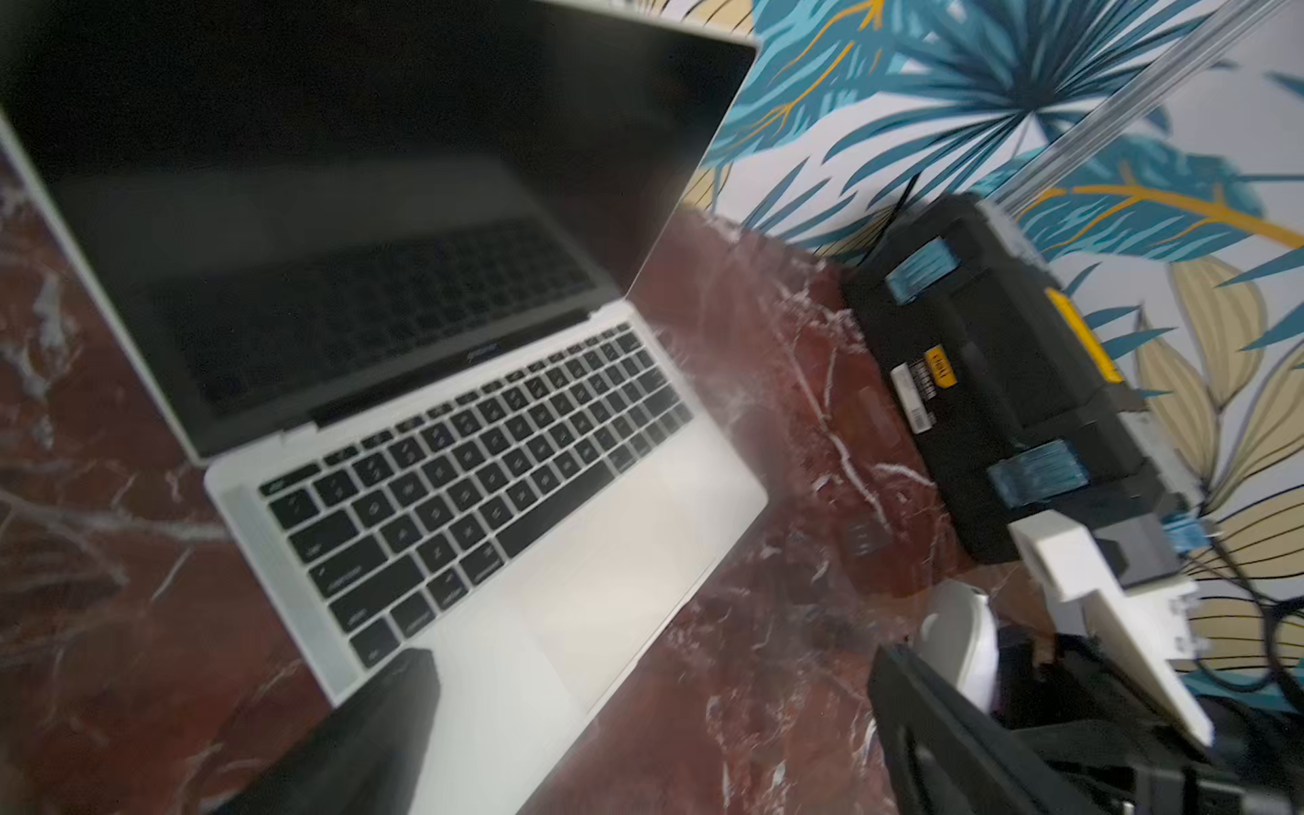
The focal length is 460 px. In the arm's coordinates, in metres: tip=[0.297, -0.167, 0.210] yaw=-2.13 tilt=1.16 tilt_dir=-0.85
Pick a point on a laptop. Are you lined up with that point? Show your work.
Laptop: pixel (355, 199)
Spot straight below the gripper: (450, 707)
Gap right in the image ~ -0.098 m
Gap up in the image ~ 0.145 m
Image right, in the arm's axes = (cos(yaw), sin(yaw)) = (cos(-2.13), sin(-2.13)) = (-0.531, -0.848)
Image up, in the arm's axes = (-sin(yaw), cos(yaw)) = (0.848, -0.531)
Move = gap right * image right + gap up * image up = -0.098 * (-0.531, -0.848) + 0.145 * (0.848, -0.531) = (0.175, 0.006) m
New position = tip + move = (0.297, -0.167) + (0.175, 0.006) = (0.472, -0.161) m
Distance to move = sqrt(0.175**2 + 0.006**2) = 0.175 m
Lined up (within 0.02 m)? 0.175 >= 0.02, so no
